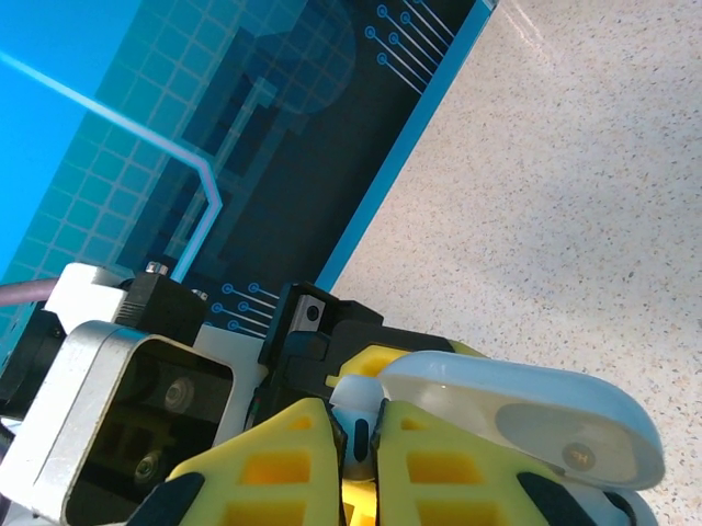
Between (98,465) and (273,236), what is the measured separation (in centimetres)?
63.3

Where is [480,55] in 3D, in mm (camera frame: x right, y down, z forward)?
(194, -321, 645)

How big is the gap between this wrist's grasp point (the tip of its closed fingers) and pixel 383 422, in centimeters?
1.6

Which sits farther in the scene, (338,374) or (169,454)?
(338,374)

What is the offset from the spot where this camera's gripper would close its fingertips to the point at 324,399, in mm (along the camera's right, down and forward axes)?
(-10, 6, 40)

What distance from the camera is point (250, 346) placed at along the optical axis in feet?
0.519

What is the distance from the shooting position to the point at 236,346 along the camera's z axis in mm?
154

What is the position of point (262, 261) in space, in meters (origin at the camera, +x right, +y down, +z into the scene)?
(-0.150, -0.010, 0.718)

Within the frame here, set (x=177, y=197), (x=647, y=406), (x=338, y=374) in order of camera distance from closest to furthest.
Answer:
1. (x=338, y=374)
2. (x=647, y=406)
3. (x=177, y=197)

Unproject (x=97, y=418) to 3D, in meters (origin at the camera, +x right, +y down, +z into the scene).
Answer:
(-0.054, 0.032, 0.090)

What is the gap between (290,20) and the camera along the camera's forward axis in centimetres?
61.5

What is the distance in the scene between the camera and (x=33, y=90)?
0.513 m

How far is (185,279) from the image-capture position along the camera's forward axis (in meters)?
0.670

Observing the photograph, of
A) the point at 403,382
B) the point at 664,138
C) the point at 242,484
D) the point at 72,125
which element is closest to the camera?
the point at 242,484

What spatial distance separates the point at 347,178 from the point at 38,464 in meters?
0.677

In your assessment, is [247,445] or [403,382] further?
[403,382]

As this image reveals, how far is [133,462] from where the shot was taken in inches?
3.91

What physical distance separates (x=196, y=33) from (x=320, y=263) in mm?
396

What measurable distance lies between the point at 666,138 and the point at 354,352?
15.81 inches

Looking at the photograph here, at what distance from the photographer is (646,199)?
37.3 cm

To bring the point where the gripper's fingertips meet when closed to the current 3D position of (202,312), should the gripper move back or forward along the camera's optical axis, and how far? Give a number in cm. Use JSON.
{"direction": "forward", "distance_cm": 3.5}

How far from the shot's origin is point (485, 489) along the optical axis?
2.26 inches

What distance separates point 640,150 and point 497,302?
0.194 meters

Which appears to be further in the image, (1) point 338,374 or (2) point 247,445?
(1) point 338,374

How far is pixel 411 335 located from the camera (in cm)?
12.7

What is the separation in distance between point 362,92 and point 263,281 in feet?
1.155

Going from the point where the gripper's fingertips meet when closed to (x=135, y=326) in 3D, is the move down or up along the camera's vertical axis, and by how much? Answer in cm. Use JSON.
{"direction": "up", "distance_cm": 1.9}
